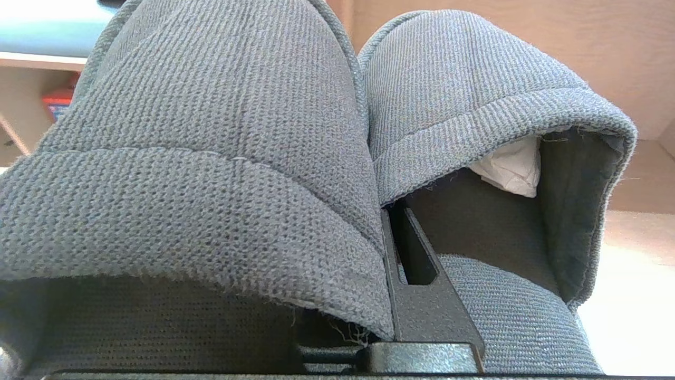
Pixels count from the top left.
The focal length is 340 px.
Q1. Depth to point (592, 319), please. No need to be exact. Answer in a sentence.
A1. The depth is 78 cm.

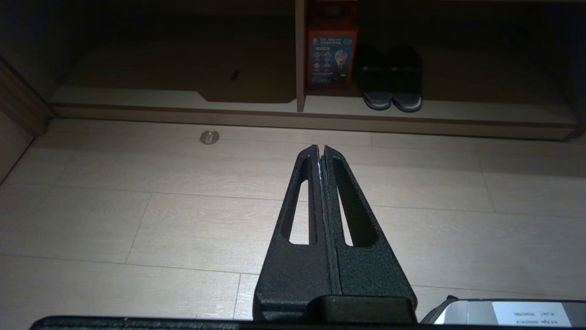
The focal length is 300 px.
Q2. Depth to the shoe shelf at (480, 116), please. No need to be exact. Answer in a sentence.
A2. The depth is 85 cm.

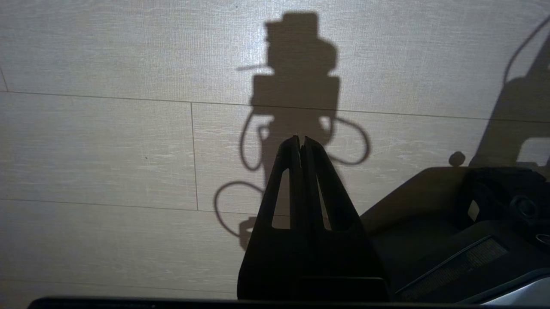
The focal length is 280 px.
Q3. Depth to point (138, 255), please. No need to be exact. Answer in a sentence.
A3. The depth is 55 cm.

